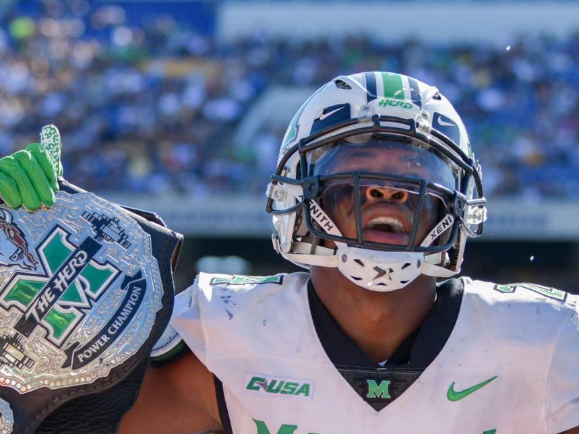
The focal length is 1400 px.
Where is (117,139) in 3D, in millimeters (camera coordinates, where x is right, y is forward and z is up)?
(-2697, 21982, 1210)

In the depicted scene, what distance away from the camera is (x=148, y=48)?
24866 mm

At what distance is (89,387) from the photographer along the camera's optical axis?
275cm

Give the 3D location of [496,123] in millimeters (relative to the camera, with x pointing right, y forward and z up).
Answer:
(3087, 20948, 1391)

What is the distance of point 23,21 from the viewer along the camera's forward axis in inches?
1046

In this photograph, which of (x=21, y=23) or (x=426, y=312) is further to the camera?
(x=21, y=23)

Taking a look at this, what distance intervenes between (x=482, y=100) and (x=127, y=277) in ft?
63.0

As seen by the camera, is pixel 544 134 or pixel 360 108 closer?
pixel 360 108

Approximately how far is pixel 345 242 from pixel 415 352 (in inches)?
10.3

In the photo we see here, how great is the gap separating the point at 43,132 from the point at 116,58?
21690 mm

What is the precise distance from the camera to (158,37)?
83.0 ft

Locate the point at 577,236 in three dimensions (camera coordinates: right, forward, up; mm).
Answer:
(3965, 19262, -274)

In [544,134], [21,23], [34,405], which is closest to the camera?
[34,405]

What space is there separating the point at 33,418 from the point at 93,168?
18452 millimetres

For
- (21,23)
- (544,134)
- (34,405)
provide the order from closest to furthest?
1. (34,405)
2. (544,134)
3. (21,23)

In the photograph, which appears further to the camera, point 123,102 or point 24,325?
point 123,102

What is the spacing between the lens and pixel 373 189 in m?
2.87

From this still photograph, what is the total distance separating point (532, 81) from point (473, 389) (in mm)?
19843

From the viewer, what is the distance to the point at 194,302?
9.63 ft

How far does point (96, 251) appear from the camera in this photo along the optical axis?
2.88 metres

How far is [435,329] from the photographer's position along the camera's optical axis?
284 centimetres

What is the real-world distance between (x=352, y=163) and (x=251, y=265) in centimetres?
1892

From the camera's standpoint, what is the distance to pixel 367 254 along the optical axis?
2779mm
